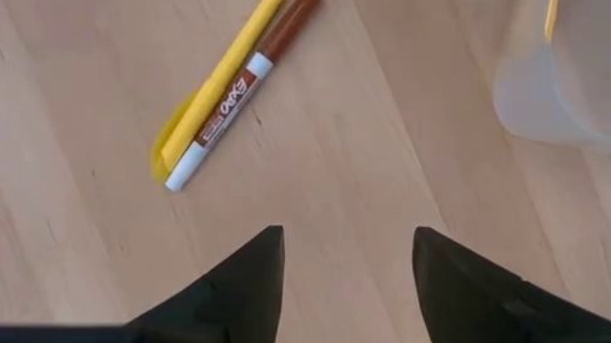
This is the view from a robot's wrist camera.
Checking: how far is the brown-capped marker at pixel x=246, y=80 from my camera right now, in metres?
The camera is 0.220 metres from the brown-capped marker at pixel x=246, y=80.
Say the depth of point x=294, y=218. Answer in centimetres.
The camera is 22.6 centimetres from point x=294, y=218.
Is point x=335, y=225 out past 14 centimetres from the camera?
Yes.
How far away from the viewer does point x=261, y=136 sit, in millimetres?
Depth: 228 millimetres.
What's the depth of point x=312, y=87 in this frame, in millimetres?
About 226 millimetres.
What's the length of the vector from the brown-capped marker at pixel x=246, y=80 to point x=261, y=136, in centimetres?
Just about 3.1 centimetres.
